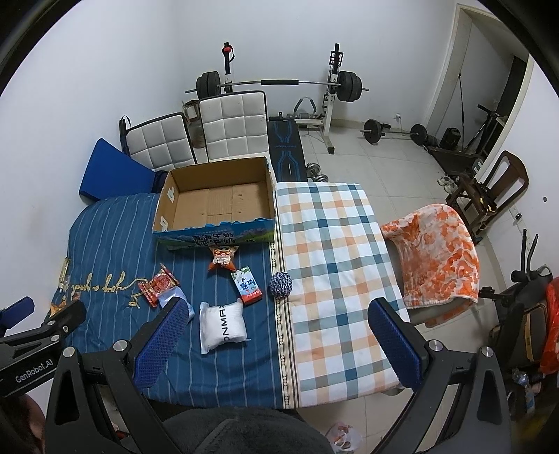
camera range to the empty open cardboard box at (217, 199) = 69.0 centimeters
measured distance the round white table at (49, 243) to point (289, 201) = not in view
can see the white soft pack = yes
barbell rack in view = yes
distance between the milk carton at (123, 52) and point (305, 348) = can't see any milk carton
